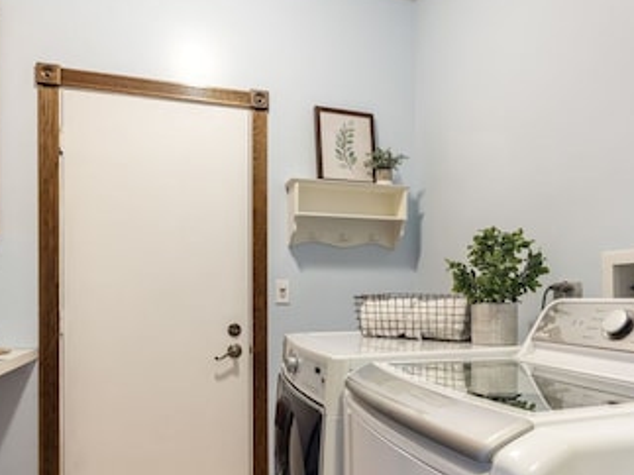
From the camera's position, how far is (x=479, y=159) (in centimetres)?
212

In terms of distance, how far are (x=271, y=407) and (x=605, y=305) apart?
1.68 m

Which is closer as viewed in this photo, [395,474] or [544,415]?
[544,415]

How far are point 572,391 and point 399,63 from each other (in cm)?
230

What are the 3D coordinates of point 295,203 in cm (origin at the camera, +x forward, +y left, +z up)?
(244, 9, 15)

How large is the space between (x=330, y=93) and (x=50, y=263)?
61.0 inches

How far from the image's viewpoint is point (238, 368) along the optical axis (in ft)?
7.81

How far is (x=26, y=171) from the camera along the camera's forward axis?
228 centimetres

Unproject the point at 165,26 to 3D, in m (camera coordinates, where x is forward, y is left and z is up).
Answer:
(2.51, 0.68, 0.95)

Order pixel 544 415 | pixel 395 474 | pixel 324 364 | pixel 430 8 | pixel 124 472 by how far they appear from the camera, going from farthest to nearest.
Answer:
1. pixel 430 8
2. pixel 124 472
3. pixel 324 364
4. pixel 395 474
5. pixel 544 415

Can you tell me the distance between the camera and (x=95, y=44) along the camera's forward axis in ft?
7.95

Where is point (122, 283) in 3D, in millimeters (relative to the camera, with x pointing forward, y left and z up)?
(2314, 867, -225)

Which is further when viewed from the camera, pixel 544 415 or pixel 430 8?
pixel 430 8

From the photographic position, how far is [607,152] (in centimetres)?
143

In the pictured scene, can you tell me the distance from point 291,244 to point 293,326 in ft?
1.34

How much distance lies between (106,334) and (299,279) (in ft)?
2.99

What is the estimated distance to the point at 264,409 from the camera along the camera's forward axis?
2.34 m

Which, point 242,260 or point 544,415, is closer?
point 544,415

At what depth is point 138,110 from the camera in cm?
242

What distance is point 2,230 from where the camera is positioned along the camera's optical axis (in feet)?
7.31

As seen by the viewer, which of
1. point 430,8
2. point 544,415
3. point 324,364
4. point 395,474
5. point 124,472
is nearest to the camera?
point 544,415

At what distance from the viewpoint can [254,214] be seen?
2.48 metres

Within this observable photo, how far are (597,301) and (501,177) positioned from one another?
901 millimetres
